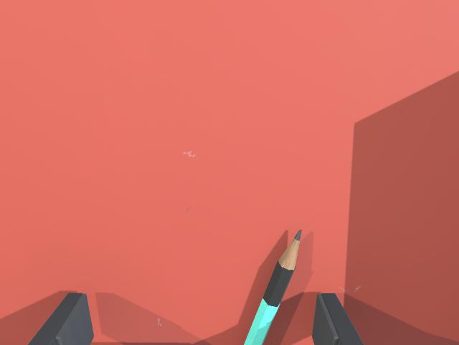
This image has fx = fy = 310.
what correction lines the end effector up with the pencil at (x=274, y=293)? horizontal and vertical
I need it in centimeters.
Translate 2.9 cm right and 1.4 cm up.

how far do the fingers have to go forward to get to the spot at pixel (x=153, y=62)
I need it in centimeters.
0.6 cm ahead.

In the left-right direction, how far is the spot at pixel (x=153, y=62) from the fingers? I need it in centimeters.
Roughly 1.4 cm left for the spot at pixel (x=153, y=62).

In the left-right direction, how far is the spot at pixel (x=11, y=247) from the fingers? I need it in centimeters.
Looks like 7.8 cm left.

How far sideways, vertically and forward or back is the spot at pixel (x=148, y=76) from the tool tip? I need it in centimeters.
The spot at pixel (x=148, y=76) is 1.6 cm left, 9.6 cm up and 0.6 cm forward.

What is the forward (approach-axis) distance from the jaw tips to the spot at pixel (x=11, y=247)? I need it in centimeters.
Around 0.7 cm to go.

